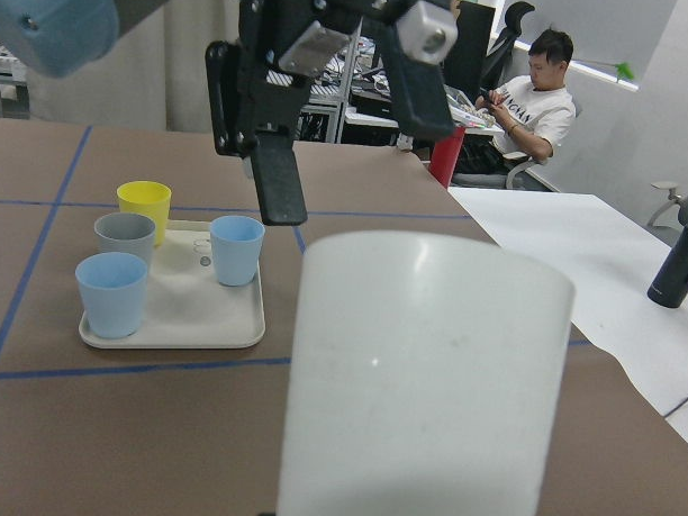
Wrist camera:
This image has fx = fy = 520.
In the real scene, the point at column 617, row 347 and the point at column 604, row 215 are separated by 70 cm, point to point.
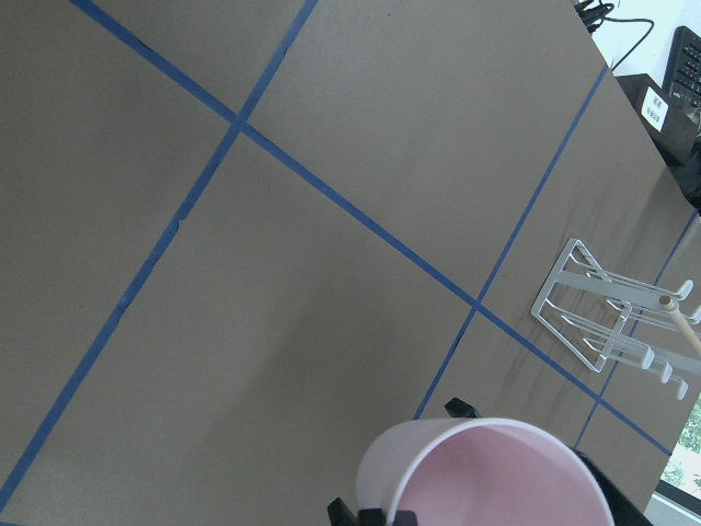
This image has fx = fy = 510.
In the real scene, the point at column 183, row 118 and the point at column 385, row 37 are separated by 23 cm, point to point.
